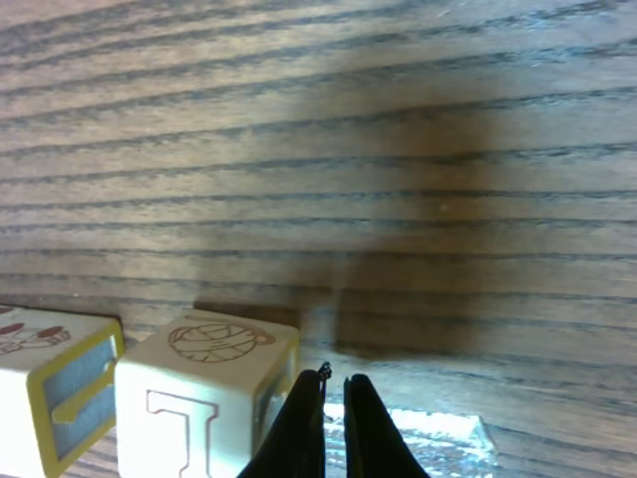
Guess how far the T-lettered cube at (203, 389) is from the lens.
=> 8.6 centimetres
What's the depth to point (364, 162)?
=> 9.6 centimetres
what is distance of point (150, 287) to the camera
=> 11.9 centimetres
